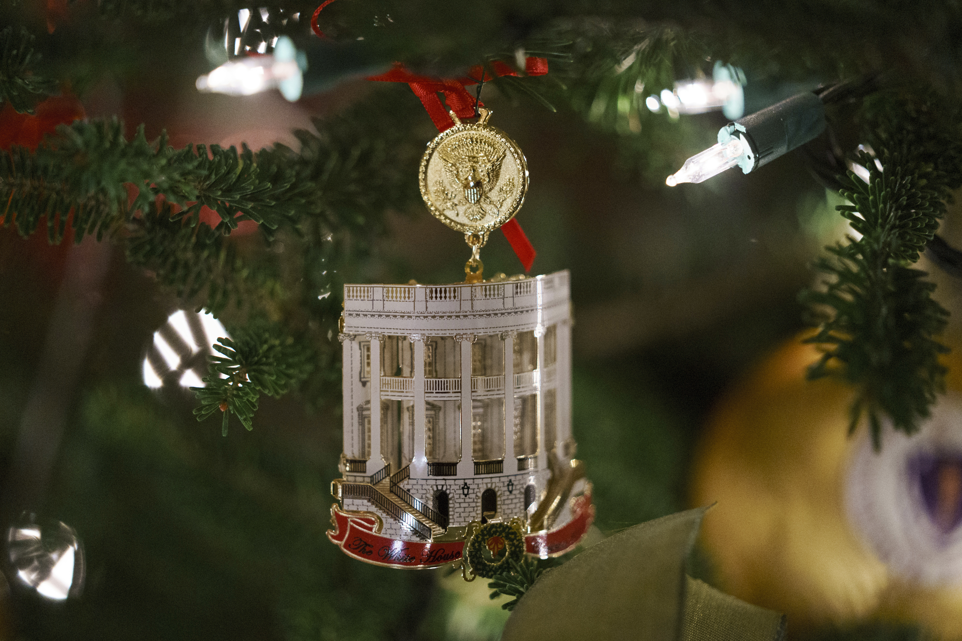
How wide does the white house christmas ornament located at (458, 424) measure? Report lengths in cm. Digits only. 6.5
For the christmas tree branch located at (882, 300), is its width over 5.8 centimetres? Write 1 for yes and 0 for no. 0
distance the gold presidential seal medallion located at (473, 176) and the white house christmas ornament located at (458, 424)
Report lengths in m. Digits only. 0.057
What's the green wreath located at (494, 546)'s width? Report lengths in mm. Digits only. 13
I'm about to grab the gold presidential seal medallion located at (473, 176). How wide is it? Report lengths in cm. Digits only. 2.5
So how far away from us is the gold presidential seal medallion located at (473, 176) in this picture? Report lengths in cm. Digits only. 20.9
